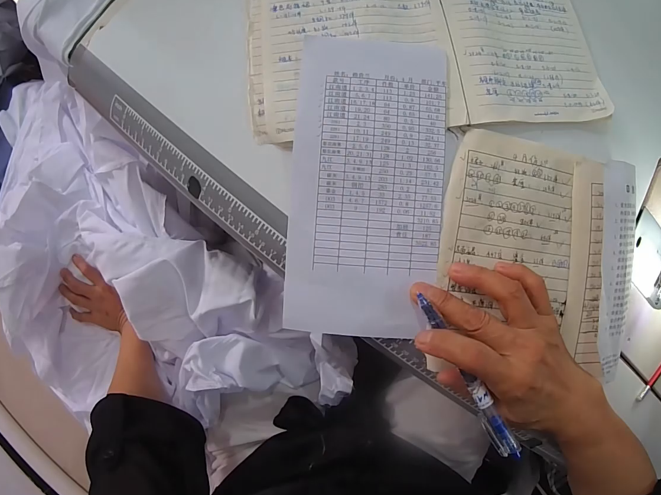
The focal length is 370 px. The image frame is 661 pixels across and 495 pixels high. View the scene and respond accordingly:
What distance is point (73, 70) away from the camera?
0.254m

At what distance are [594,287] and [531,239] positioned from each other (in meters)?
0.069

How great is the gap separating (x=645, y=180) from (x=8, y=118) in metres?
1.052

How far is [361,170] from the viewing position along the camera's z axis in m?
0.237

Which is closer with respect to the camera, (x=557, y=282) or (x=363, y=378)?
(x=557, y=282)

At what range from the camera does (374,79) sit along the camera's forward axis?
0.754ft

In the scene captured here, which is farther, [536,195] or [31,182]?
[31,182]

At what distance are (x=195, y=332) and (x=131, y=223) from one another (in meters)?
0.156

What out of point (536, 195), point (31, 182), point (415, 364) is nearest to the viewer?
point (536, 195)

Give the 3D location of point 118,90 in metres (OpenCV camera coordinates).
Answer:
(-0.175, -0.125, 0.242)

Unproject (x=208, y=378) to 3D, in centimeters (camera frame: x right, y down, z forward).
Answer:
(-12.9, 14.1, 35.8)

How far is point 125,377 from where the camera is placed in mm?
338

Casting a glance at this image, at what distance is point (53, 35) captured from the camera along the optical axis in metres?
0.244

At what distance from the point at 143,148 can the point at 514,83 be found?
0.961ft

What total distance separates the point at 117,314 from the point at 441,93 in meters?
0.489

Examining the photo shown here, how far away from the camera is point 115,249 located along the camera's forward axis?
35.6cm

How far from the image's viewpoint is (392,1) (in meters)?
0.228

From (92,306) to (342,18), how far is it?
1.587ft

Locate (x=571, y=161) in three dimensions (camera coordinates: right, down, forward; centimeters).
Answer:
(18.4, -6.2, 22.9)

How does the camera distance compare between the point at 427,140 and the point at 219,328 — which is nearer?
the point at 427,140

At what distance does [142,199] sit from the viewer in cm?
37.9

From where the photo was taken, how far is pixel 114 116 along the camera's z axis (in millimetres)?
255

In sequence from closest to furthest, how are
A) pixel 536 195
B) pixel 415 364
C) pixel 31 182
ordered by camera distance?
pixel 536 195 < pixel 415 364 < pixel 31 182
